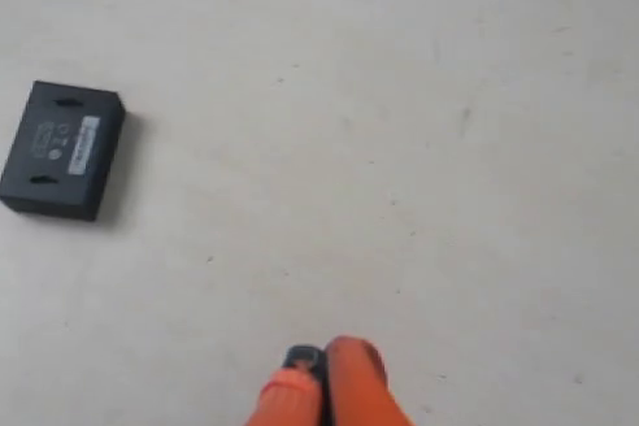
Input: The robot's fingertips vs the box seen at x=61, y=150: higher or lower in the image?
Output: In the image, the robot's fingertips appear lower than the box seen at x=61, y=150.
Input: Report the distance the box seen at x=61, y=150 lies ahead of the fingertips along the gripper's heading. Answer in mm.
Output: Close to 288 millimetres.
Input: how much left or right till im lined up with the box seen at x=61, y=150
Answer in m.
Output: Should be 0.162 metres to the left.
